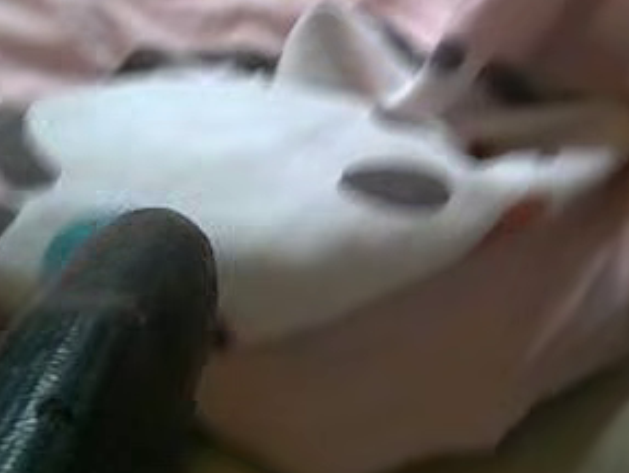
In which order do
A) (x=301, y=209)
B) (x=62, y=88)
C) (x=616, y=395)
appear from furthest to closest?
1. (x=62, y=88)
2. (x=616, y=395)
3. (x=301, y=209)

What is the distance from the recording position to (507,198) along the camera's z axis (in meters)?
0.211

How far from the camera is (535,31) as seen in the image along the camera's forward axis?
0.772 feet

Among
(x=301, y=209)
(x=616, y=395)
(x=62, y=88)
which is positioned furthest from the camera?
(x=62, y=88)

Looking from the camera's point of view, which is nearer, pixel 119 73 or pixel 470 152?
pixel 470 152

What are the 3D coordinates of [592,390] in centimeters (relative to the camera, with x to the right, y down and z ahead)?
(7.7, 4.3, 23.8)

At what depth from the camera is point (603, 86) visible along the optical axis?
9.56 inches

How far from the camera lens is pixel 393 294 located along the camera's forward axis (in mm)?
200

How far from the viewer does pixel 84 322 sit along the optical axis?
0.072 metres

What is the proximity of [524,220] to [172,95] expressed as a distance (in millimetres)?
94

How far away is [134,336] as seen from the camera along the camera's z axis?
0.073 m

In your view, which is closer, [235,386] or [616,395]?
[235,386]

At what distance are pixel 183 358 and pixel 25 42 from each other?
21.4cm

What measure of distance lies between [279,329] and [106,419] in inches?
4.93

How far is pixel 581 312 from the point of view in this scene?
0.225 meters

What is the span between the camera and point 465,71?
0.794ft

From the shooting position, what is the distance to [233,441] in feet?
0.729

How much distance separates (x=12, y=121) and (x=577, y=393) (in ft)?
0.527

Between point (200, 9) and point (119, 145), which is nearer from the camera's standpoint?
point (119, 145)

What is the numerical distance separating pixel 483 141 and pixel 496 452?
86 millimetres

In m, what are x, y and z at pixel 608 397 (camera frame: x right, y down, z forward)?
(0.081, 0.045, 0.237)

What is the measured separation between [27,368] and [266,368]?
13.6cm

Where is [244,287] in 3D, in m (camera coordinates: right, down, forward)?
(-0.015, 0.011, 0.187)
